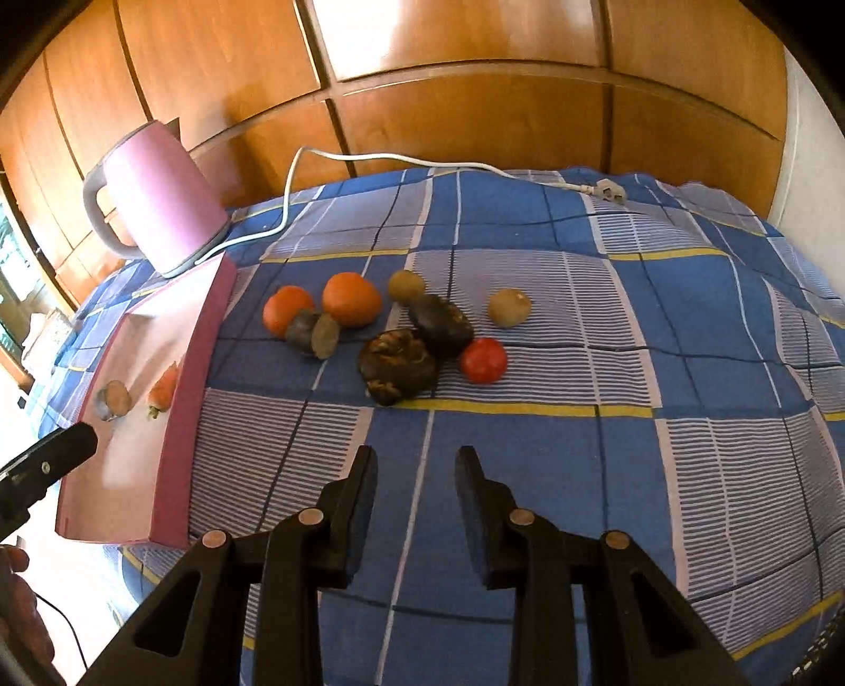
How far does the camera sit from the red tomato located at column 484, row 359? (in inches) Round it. That's 7 inches.
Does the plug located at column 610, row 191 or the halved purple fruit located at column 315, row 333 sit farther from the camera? The plug is the farther one.
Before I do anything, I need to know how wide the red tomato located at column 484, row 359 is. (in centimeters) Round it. Just about 3 centimeters.
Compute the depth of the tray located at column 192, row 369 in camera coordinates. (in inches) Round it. Depth: 8 inches.
